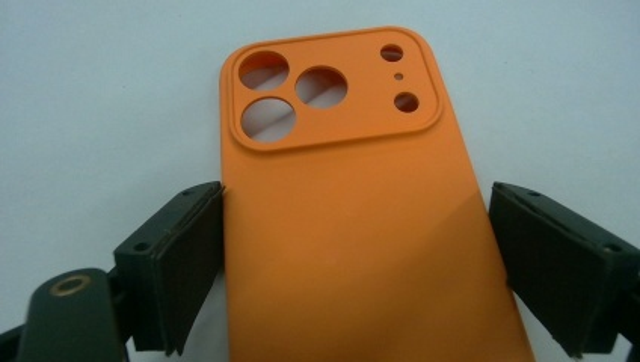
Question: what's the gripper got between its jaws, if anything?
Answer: An orange phone case is between the two dark jaws.

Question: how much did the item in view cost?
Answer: I can't tell its price from the photo.

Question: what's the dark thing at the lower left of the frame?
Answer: It's one of the gripper's fingers.

Question: Let me know the depth of pixel (580, 29). Reply in plain English.
Answer: Its depth is about 13.2 centimetres.

